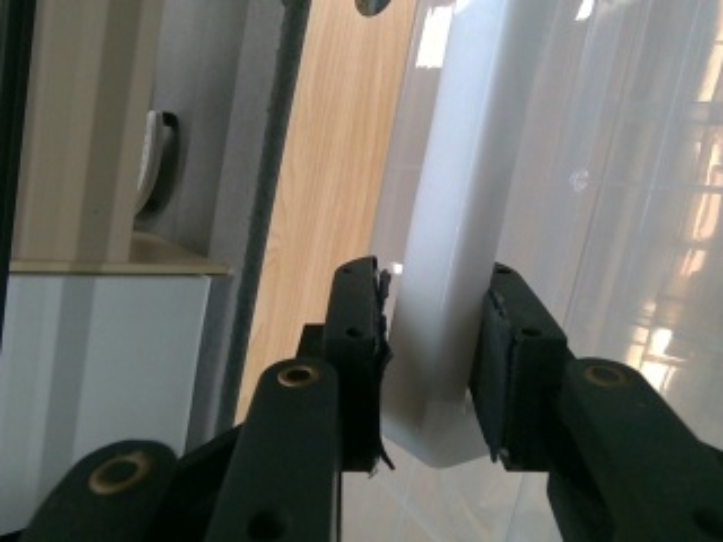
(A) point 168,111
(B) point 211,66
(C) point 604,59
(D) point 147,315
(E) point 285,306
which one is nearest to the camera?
(C) point 604,59

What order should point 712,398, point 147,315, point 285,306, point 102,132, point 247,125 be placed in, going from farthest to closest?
point 247,125
point 147,315
point 102,132
point 285,306
point 712,398

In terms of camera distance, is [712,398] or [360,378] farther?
[712,398]

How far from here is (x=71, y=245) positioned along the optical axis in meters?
1.27

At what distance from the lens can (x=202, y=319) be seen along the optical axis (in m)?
1.55

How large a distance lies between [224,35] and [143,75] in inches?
17.92

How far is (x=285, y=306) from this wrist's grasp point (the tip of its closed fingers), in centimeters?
39.4

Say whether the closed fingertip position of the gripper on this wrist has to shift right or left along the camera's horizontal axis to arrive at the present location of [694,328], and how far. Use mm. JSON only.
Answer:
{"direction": "right", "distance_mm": 172}

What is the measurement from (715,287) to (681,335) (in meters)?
0.03

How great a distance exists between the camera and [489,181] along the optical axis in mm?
89

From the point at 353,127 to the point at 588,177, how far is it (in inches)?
8.44

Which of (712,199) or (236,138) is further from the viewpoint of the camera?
(236,138)

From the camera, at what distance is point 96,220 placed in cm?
129.2

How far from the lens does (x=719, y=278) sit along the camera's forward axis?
0.850 ft

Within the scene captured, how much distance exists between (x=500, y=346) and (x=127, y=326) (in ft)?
4.84

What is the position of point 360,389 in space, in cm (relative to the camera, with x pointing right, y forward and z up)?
(0.0, 8.2, -2.0)

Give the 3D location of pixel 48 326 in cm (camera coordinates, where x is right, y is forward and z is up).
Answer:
(-79.0, 124.1, -14.0)

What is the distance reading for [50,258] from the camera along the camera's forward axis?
48.86 inches

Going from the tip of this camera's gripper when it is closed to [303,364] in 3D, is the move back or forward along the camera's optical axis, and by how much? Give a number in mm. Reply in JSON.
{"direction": "back", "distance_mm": 34}

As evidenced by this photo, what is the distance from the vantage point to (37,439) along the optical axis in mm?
1284

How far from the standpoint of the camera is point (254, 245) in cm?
151.0

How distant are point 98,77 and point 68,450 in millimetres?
997

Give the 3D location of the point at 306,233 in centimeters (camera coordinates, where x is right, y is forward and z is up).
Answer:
(-5.4, 47.8, 3.6)

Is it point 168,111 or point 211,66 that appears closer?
point 211,66

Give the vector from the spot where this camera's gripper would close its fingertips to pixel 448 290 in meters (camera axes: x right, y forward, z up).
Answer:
(0.004, -0.021, 0.003)

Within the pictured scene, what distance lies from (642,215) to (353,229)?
231 mm

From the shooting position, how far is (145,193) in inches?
71.87
